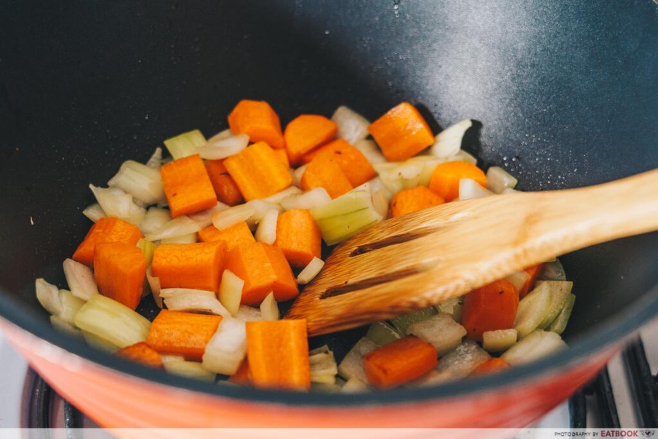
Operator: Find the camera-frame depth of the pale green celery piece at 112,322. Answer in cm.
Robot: 31.0 centimetres.
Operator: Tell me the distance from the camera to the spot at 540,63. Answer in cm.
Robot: 35.1 centimetres.
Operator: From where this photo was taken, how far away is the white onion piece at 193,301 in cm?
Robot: 32.7 centimetres.
